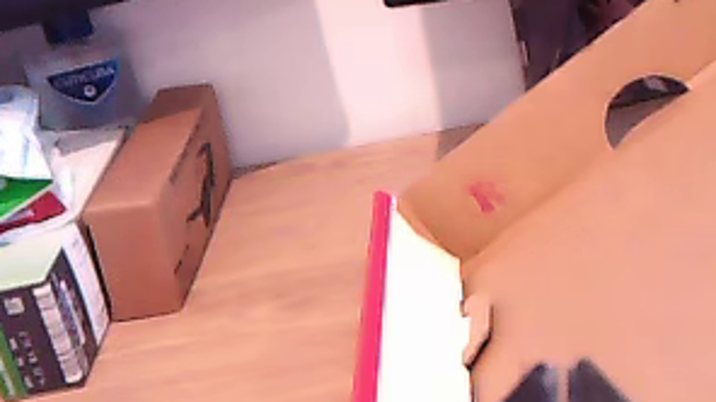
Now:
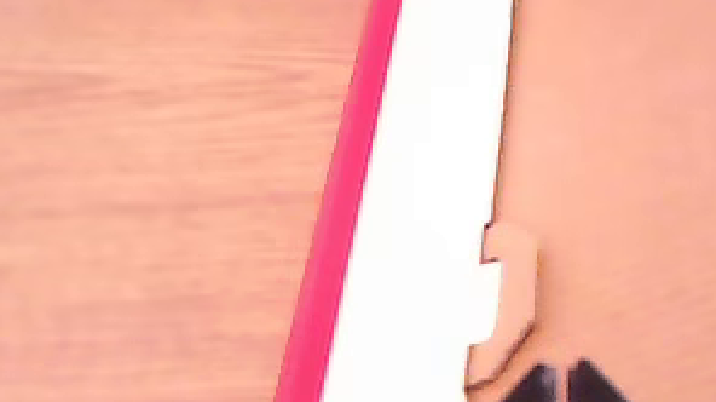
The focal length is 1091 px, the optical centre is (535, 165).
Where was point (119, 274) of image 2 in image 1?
out of view
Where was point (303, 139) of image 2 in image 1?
out of view
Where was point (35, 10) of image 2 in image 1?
out of view
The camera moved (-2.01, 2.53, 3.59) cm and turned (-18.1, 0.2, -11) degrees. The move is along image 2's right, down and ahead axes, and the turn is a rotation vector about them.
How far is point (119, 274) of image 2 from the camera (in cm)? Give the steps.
Match in image 1: out of view, so can't triangulate
Estimated depth ≈ 26.0 cm
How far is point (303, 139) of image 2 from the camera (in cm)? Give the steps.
Match in image 1: out of view, so can't triangulate
Estimated depth ≈ 29.8 cm
